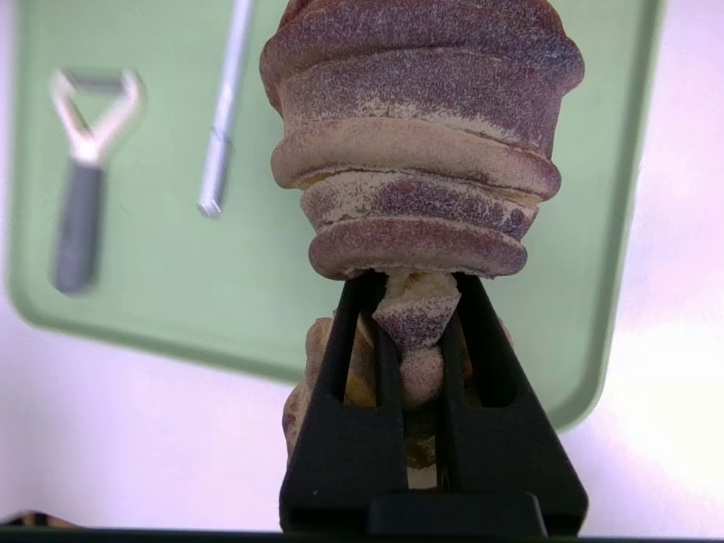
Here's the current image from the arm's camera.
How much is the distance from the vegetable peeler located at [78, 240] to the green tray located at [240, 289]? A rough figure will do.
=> 112 mm.
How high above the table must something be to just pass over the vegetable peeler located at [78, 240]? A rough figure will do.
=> 24 mm.
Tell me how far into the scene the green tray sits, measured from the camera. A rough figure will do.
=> 296 mm.
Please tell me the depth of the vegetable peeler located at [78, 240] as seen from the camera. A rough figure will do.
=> 310 mm.
